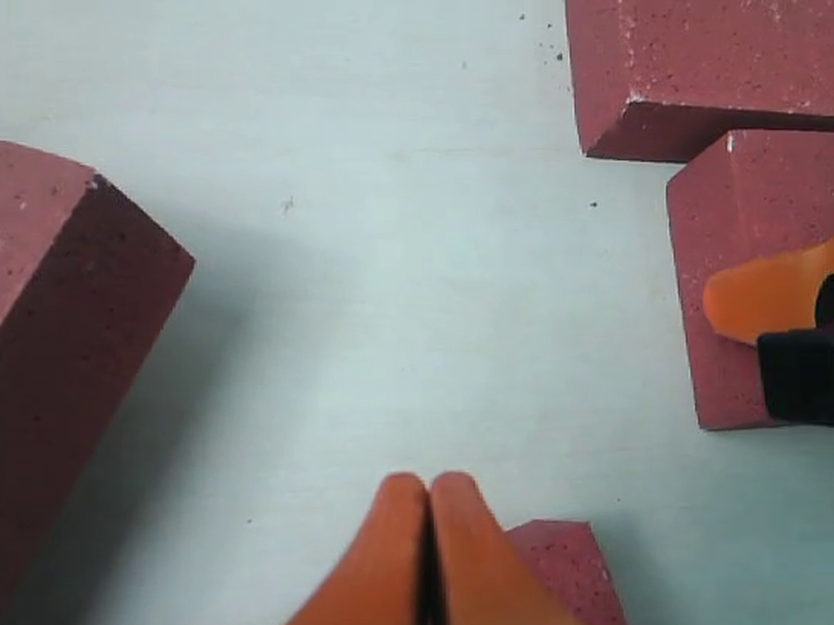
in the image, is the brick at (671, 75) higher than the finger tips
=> yes
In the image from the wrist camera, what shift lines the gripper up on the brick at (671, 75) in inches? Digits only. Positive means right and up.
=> +4.0, +2.4
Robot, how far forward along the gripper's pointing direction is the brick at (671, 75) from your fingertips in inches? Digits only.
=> 9.0
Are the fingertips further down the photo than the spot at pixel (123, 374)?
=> yes
